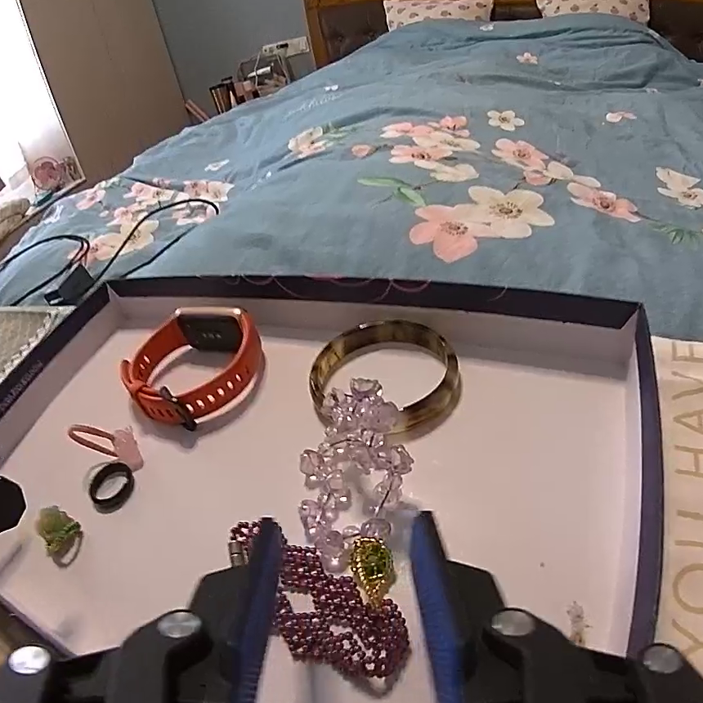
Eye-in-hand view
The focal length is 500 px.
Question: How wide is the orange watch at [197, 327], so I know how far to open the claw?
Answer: 7 centimetres

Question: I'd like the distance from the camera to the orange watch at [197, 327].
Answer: 24 centimetres

